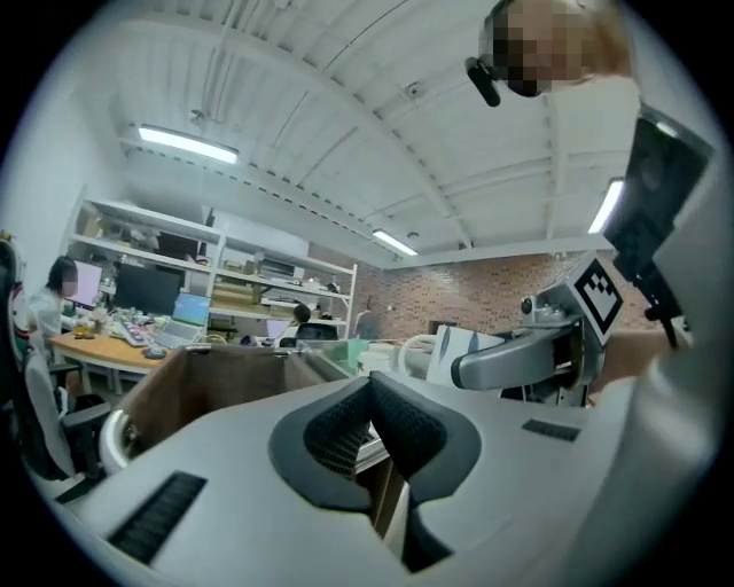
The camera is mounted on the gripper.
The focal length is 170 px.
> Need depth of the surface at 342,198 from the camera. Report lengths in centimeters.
The range from the camera to the surface at 342,198 is 248.6 centimeters.
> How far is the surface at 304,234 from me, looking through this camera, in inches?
The range from the camera to the surface at 304,234 is 116.0 inches.
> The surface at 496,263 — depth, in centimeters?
The estimated depth of the surface at 496,263 from the camera is 284.1 centimeters.
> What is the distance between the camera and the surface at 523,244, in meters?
The surface at 523,244 has a depth from the camera of 2.479 meters.
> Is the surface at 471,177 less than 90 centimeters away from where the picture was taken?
No
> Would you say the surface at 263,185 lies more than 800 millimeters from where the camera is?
Yes
